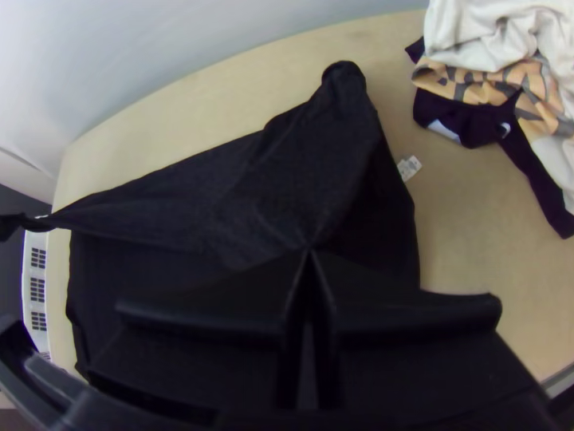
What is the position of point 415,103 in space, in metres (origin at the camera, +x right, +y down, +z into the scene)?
(0.134, -0.115, 0.246)

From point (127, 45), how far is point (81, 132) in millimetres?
389

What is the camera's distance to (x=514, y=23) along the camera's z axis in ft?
0.321

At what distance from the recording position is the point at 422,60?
0.673 ft

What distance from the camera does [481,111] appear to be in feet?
0.624

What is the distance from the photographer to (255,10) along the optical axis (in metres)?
0.353

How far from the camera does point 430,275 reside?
226 mm

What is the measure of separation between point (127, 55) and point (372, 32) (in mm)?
456

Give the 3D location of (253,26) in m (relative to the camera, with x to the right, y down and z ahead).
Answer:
(-0.064, -0.318, 0.385)

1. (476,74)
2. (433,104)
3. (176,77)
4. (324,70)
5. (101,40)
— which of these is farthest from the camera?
(176,77)

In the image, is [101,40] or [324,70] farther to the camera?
[101,40]

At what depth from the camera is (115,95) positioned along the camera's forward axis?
505 mm

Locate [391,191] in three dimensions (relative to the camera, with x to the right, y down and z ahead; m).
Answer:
(0.099, -0.021, 0.245)

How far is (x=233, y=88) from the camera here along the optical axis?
1.243 ft

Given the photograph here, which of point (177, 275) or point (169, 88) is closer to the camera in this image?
point (177, 275)

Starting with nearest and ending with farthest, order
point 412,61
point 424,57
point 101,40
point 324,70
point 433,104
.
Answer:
point 424,57
point 433,104
point 412,61
point 324,70
point 101,40

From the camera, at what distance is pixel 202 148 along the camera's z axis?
0.371 m

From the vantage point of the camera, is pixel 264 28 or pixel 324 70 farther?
pixel 264 28

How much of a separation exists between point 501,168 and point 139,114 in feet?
2.005

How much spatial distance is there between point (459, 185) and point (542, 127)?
0.106 meters

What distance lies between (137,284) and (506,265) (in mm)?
466

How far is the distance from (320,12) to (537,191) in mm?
411

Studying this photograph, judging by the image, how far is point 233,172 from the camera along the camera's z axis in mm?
330
